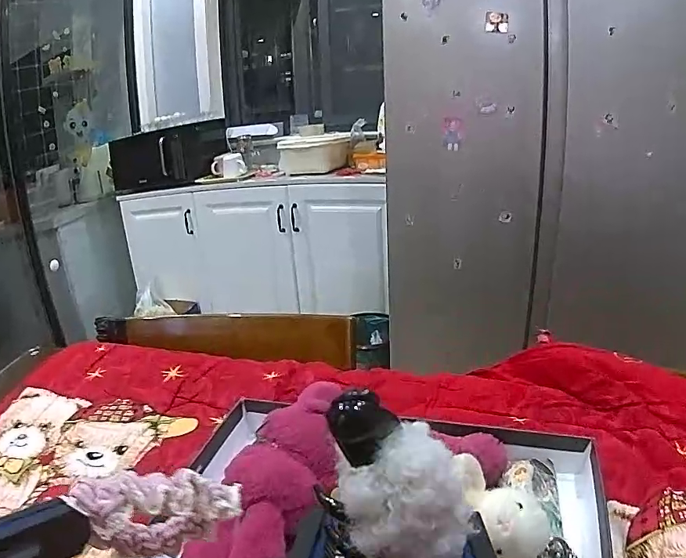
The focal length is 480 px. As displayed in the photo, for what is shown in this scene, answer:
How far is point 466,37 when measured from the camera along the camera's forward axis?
40.52 inches

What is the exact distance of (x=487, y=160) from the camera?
1.119m

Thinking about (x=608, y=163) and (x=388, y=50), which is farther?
(x=388, y=50)

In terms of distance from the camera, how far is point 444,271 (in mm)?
1259

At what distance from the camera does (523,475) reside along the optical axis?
0.297 meters

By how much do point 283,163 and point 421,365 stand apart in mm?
983

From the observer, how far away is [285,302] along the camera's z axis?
77.62 inches

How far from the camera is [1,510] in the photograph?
34.6 centimetres

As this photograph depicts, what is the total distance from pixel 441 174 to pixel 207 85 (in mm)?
1494

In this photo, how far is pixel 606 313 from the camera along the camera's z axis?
1122 mm

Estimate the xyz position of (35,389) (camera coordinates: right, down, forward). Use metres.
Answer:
(-0.419, 0.120, 0.545)

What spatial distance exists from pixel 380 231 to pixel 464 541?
1.644 m

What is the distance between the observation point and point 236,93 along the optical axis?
7.401 feet

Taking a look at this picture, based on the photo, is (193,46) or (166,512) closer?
(166,512)

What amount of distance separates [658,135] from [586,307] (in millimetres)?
493

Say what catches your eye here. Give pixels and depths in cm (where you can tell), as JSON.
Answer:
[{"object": "black coil", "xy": [333, 505]}, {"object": "tray", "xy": [601, 519], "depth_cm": 26.5}]

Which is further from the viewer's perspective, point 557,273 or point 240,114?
point 240,114

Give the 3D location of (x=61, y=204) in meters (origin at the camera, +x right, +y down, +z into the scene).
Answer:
(-1.437, -0.458, 2.169)
